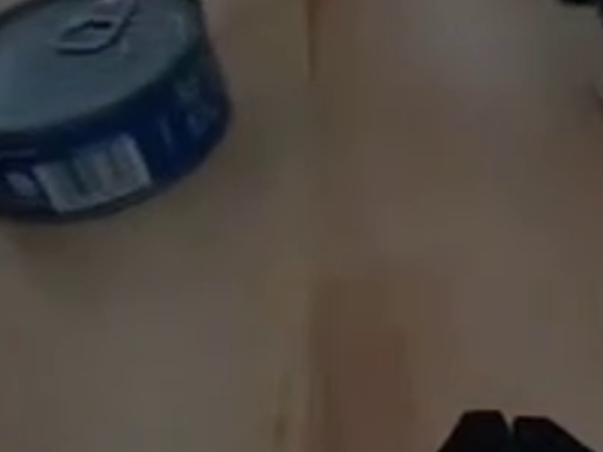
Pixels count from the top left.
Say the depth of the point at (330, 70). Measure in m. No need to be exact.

Approx. 0.33 m

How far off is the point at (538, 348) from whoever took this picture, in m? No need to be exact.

Approx. 0.21 m

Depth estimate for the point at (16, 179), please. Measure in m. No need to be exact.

Approx. 0.29 m

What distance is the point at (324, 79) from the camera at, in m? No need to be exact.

Approx. 0.32 m

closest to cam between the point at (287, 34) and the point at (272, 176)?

The point at (272, 176)

